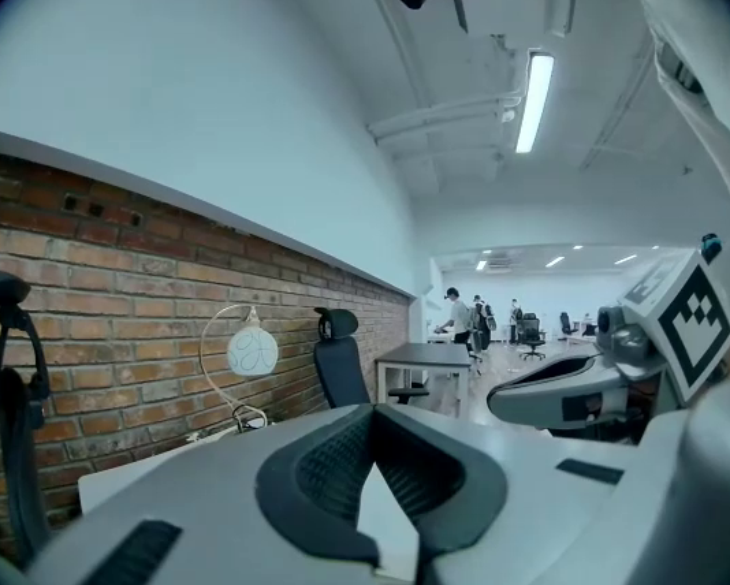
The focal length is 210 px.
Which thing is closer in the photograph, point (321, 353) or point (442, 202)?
point (321, 353)

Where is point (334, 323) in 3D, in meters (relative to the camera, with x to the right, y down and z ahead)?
(-0.135, 0.134, 0.889)

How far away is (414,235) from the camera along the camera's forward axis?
304.4cm

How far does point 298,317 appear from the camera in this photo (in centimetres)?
95.3

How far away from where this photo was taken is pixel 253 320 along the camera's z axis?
49.9 cm

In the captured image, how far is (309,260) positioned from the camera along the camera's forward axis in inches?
41.46

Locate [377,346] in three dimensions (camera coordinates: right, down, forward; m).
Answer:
(0.118, 0.496, 1.836)

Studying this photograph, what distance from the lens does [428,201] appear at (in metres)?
3.054

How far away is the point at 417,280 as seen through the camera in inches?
117.49

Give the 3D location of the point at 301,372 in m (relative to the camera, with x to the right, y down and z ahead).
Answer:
(-0.310, 0.384, 0.930)

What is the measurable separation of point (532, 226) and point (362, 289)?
277.4cm

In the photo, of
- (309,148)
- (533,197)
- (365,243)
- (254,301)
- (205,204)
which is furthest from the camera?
(533,197)

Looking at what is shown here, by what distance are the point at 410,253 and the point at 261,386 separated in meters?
2.382

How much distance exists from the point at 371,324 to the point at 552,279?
545.7 cm

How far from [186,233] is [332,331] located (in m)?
0.641

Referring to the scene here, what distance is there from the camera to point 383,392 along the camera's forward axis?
1.700 meters

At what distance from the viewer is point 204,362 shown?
1.751 feet

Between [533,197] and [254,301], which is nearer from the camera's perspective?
[254,301]

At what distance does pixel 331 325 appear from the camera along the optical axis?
0.854 metres

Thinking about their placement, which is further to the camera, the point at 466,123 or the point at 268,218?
the point at 466,123

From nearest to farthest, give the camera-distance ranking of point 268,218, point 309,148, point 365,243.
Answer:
point 268,218 → point 309,148 → point 365,243

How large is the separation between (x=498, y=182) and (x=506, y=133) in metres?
1.107

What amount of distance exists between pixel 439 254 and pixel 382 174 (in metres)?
1.618
